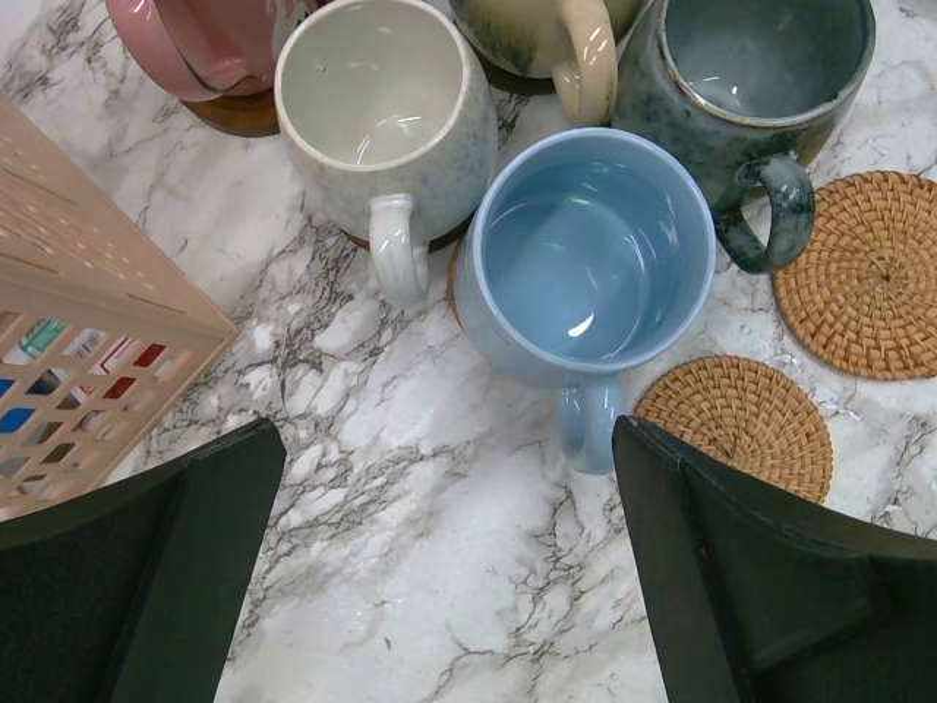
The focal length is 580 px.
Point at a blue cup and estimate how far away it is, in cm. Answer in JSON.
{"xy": [587, 262], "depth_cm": 29.1}
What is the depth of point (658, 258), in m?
0.265
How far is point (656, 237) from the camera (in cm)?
25.6
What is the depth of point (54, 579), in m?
0.068
